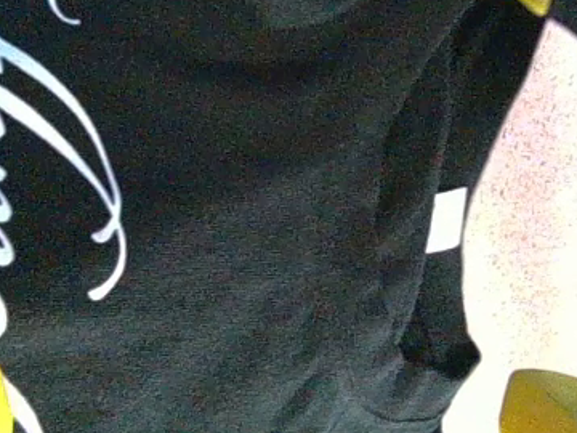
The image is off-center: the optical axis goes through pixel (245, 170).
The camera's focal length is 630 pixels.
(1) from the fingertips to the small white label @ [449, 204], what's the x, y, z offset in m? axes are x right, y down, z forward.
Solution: [0.082, -0.021, 0.160]
